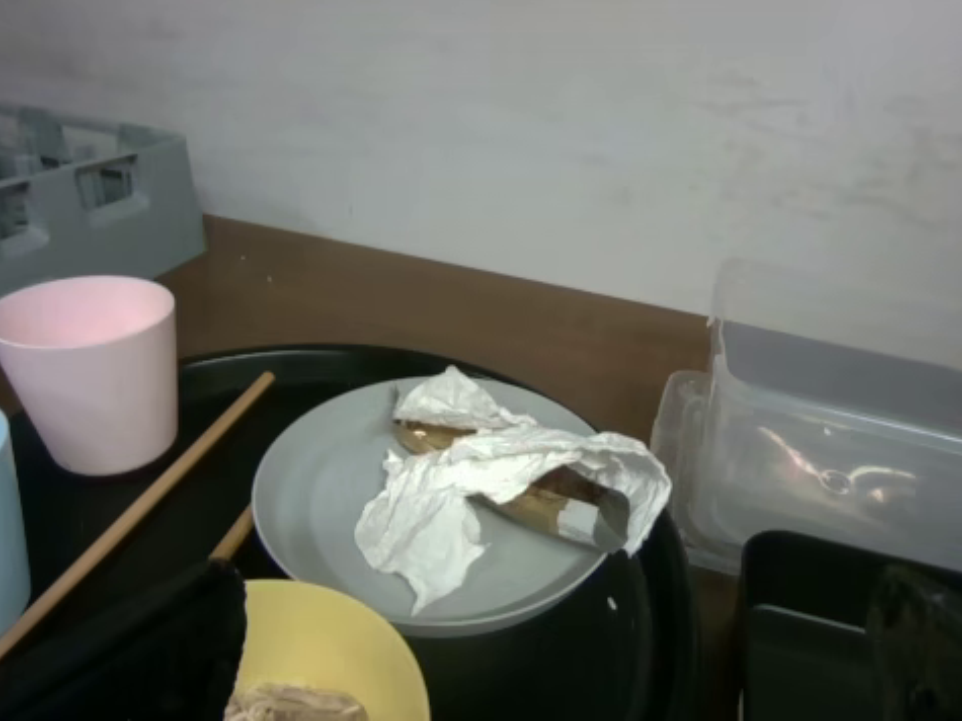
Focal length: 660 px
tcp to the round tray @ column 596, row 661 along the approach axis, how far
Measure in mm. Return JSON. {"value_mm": 128}
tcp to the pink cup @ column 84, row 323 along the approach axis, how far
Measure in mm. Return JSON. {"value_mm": 240}
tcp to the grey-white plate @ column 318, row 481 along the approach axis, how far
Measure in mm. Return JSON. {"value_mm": 220}
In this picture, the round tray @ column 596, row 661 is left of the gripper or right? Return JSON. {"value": "right"}
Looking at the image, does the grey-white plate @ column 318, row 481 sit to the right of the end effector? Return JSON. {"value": false}
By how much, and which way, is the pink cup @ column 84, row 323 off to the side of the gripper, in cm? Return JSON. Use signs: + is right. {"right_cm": -24}
